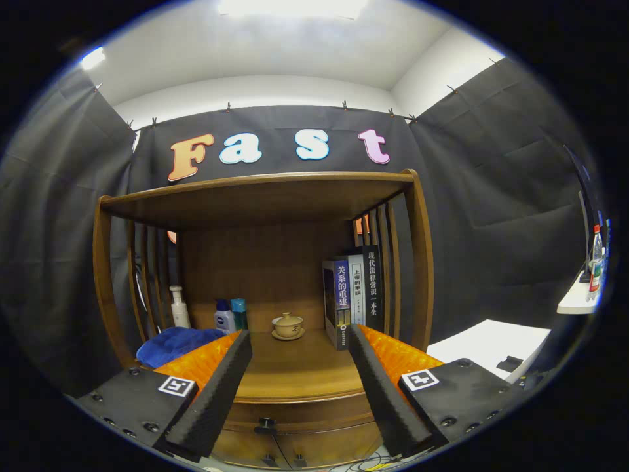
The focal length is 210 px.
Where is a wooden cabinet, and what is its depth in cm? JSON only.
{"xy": [419, 263], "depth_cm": 31.2}
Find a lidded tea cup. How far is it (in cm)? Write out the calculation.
Position in the image: (287, 325)
Opposite edges: (272, 325), (304, 328)
Size in pixels = √((304 - 272)² + (328 - 325)²) = 32 px
True size ≈ 9.0 cm
Depth = focal length · true size / size in pixels = 210 · 9.0 / 32 = 59.1 cm
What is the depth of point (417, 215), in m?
0.319
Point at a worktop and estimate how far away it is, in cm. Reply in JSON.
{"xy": [297, 373], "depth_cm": 36.7}
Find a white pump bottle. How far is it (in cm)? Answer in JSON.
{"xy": [177, 307], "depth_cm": 52.1}
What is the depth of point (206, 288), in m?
0.652
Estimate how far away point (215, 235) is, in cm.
66.9
